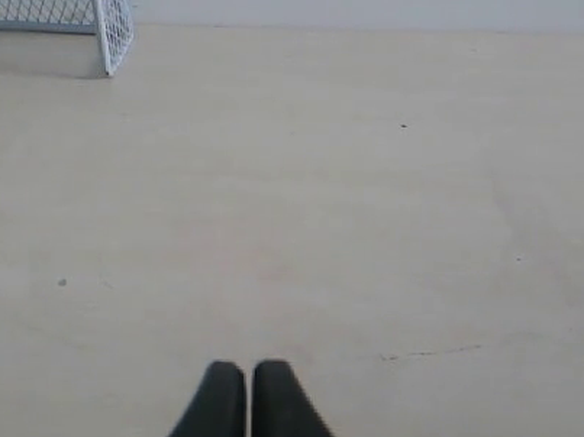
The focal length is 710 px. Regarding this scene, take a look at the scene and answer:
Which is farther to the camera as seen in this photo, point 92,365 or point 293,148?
point 293,148

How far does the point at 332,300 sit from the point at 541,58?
1.236ft

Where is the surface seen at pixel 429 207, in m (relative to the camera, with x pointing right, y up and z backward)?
(0.086, 0.007, -0.452)

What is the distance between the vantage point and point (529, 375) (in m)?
0.342

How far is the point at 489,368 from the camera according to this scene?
344 mm

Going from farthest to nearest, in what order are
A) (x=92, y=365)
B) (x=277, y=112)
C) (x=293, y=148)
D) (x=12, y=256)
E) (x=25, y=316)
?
(x=277, y=112) → (x=293, y=148) → (x=12, y=256) → (x=25, y=316) → (x=92, y=365)

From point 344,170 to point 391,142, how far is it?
5.2 centimetres

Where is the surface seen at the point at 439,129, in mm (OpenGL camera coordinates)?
(109, 66, -534)

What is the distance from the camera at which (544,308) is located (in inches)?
14.93

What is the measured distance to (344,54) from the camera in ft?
2.107

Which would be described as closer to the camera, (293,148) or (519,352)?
(519,352)

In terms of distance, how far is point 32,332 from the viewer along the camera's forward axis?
0.352 meters

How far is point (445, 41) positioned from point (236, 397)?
2.032 ft

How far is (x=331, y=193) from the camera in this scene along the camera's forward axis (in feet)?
1.511

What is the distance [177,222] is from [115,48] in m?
0.234

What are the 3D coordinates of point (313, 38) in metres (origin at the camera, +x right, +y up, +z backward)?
(0.020, 0.169, -0.671)

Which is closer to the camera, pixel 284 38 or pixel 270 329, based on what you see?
pixel 270 329

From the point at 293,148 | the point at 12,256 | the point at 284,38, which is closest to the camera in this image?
the point at 12,256

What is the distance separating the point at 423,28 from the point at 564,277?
0.351 metres

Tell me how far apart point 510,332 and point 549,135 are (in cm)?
21.7

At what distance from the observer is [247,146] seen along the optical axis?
1.662 ft

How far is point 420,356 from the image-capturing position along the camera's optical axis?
1.144 ft

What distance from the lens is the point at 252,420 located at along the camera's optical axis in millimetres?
98
